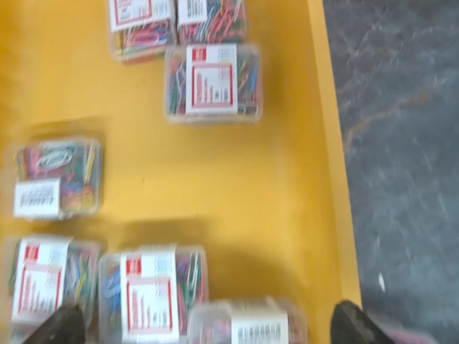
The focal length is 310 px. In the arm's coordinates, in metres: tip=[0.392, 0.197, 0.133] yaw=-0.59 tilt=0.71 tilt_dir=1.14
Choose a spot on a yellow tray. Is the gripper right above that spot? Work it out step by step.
Yellow tray: pixel (242, 192)
Where the gripper would land: (232, 265)
Gap right in the image ≈ 0.009 m
Gap up in the image ≈ 0.047 m
Image right, in the arm's axes = (cos(yaw), sin(yaw)) = (cos(-0.59), sin(-0.59)) = (0.831, -0.556)
Image up, in the arm's axes = (-sin(yaw), cos(yaw)) = (0.556, 0.831)
Move = gap right × image right + gap up × image up = 0.009 × (0.831, -0.556) + 0.047 × (0.556, 0.831) = (0.034, 0.034) m
Goal = tip + move = (0.392, 0.197) + (0.034, 0.034) = (0.426, 0.231) m
Distance to move = √(0.034² + 0.034²) = 0.048 m
Lined up (within 0.02 m)? 0.048 ≥ 0.02, so no
